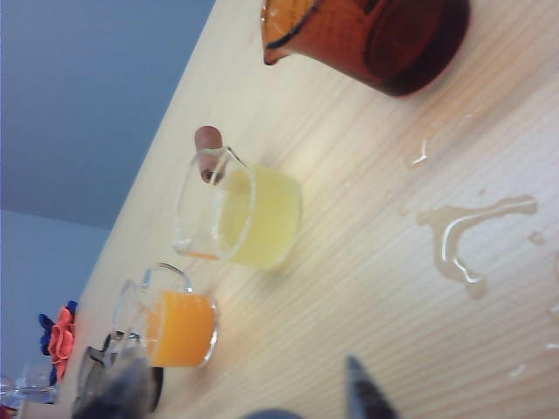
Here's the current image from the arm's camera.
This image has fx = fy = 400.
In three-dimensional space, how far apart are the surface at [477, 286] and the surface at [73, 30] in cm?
Looks like 173.8 cm.
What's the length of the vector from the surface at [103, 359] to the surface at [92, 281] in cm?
Straight line: 65.3 cm.
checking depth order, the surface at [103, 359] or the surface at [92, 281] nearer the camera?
The nearer one is the surface at [103, 359].
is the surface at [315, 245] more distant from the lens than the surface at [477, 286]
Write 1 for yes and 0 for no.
1
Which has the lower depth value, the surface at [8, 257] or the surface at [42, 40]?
Pretty sure it's the surface at [42, 40].
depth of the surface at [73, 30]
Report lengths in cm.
148.1 cm from the camera.
